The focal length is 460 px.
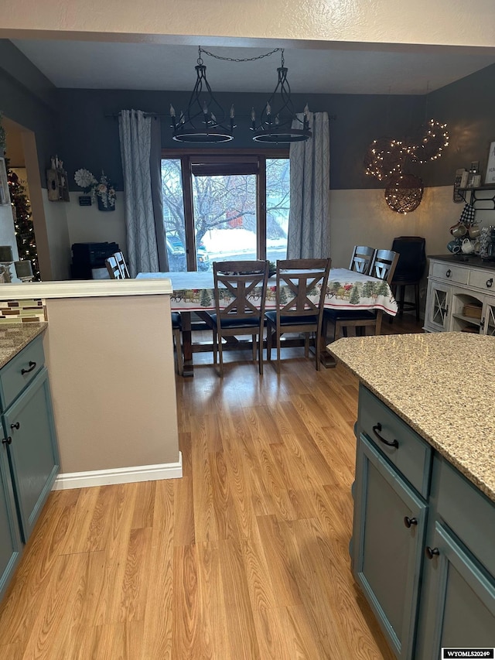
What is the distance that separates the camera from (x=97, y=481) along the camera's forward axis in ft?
7.94

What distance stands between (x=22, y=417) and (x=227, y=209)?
4.35m

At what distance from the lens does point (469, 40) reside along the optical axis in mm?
2428

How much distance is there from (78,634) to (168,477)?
0.95 metres

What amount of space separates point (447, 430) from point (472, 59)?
4.74m

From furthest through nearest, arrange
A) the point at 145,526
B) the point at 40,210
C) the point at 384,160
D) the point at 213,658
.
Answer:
the point at 384,160
the point at 40,210
the point at 145,526
the point at 213,658

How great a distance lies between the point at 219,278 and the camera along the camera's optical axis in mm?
3635

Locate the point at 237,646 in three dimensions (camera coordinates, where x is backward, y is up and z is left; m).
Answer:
(-1.52, -1.05, 0.03)

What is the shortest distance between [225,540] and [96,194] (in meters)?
4.44

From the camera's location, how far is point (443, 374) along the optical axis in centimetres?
142

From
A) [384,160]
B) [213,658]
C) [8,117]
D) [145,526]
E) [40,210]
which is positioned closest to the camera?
[213,658]

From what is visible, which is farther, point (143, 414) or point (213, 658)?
point (143, 414)

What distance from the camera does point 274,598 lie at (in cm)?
171

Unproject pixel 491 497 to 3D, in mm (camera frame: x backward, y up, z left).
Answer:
(-844, -307, -448)

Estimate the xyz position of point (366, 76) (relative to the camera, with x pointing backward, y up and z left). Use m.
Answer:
(-4.98, 2.75, -1.29)

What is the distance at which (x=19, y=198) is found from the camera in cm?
507

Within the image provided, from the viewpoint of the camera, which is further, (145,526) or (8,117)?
(8,117)

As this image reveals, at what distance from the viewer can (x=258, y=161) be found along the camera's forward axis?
5625 mm

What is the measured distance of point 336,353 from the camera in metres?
1.62

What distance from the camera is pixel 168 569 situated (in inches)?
73.2

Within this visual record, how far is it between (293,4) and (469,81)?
11.6 feet

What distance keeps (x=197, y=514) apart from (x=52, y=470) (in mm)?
746

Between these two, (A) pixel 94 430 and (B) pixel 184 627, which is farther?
(A) pixel 94 430
